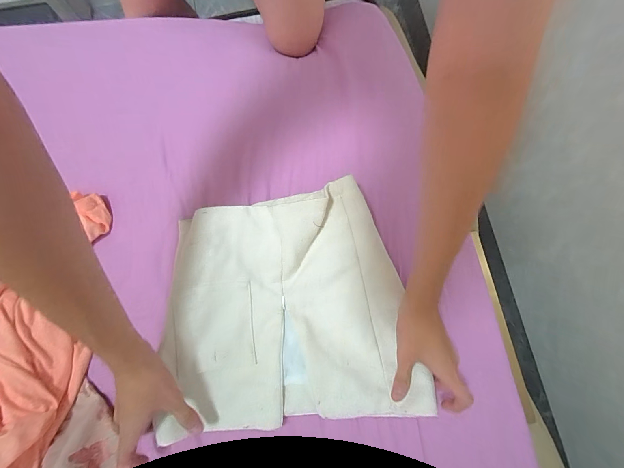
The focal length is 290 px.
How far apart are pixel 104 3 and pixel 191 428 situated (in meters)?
1.48

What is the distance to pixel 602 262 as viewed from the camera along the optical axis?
0.56m

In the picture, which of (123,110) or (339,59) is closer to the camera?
(123,110)

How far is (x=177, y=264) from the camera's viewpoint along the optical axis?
39.5 centimetres

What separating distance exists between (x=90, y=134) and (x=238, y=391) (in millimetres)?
444

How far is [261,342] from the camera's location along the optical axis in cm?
39.2

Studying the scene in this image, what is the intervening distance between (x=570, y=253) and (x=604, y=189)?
15.2 cm

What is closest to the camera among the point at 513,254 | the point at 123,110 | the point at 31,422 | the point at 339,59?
the point at 31,422

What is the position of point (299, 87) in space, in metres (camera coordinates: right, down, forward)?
(-0.022, -0.258, 0.507)

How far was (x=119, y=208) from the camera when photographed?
44.5 cm

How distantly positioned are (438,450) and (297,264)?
0.991 ft

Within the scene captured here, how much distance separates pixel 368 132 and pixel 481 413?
427 mm

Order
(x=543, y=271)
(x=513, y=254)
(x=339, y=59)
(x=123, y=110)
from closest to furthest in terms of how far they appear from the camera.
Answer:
(x=123, y=110) → (x=339, y=59) → (x=543, y=271) → (x=513, y=254)

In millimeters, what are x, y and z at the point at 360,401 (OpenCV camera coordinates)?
(62, 214, 367)

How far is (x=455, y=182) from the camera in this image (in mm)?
253

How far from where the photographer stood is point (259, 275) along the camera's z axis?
402mm

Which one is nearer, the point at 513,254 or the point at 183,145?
the point at 183,145

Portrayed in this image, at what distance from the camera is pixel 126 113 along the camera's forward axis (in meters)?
0.47

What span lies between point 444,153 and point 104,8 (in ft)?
4.79

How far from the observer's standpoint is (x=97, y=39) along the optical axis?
478mm

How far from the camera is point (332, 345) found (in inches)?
15.21

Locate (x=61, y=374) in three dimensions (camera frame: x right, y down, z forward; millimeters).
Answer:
(-334, 188, 385)
